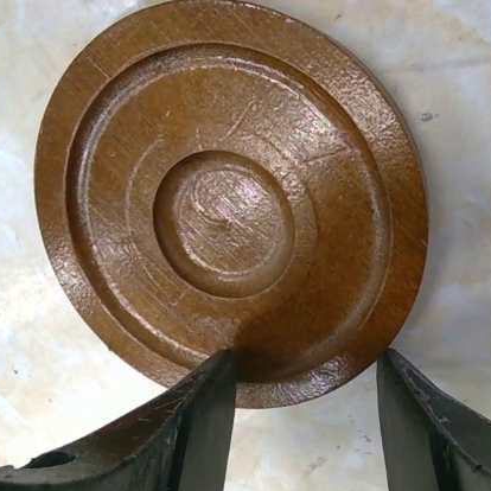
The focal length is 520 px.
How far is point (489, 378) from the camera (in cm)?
14.6
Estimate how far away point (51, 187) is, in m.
0.14
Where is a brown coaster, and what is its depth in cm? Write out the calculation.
Pixel: (233, 208)
Endpoints: (38, 145), (424, 257)
Apparent span = sqrt((424 - 38)^2 + (257 - 145)^2) = 402 px
Real span: about 11.0 cm
Depth = focal length * real span / apparent span = 520 * 11.0 / 402 = 14.2 cm
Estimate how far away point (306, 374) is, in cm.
14.9
